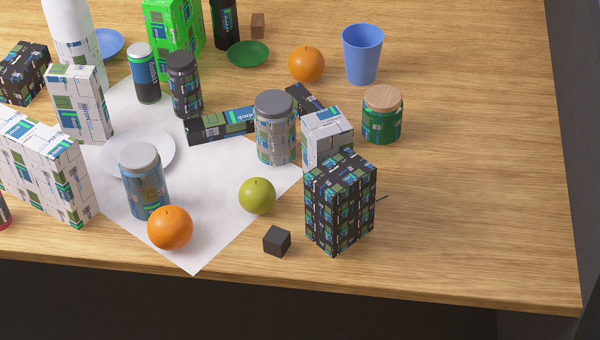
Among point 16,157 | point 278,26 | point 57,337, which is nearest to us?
point 16,157

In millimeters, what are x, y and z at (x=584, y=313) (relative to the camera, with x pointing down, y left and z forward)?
(235, -467, 1279)

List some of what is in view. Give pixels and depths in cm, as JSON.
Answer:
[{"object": "block", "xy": [277, 241], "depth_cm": 135.7}, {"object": "jar", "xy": [382, 114], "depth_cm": 150.9}]

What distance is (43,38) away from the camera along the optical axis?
1.862 meters

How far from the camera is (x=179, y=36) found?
1655 millimetres

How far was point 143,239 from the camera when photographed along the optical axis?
1417mm

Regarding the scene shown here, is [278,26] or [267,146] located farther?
[278,26]

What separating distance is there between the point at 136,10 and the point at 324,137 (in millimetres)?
839

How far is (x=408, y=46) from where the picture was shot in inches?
70.79

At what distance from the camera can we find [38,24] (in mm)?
1904

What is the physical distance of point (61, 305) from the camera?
2.330 m

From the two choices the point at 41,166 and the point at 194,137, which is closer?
the point at 41,166

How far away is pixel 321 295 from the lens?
2.328 metres

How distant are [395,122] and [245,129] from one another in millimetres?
306

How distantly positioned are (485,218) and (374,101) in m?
0.306

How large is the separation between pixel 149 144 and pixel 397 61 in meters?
0.647

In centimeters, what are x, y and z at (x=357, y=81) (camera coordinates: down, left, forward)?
(-19.2, -12.5, 169.3)

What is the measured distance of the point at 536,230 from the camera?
4.607ft
